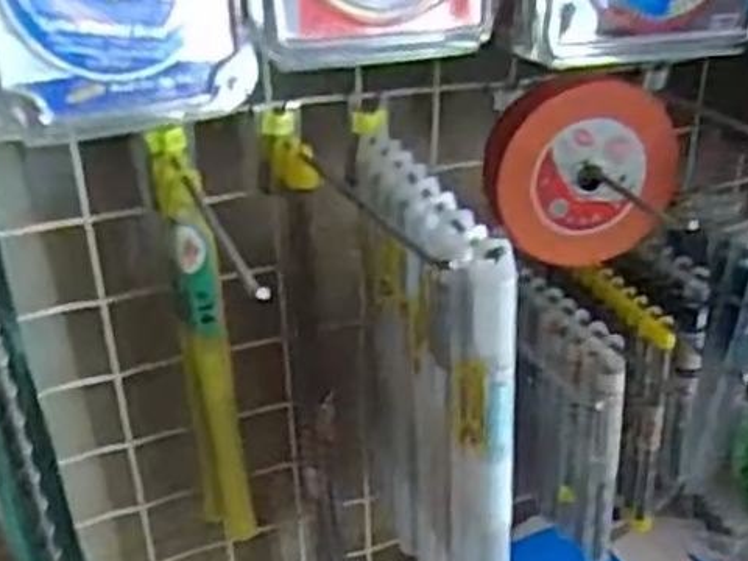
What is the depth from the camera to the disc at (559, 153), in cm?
54.9
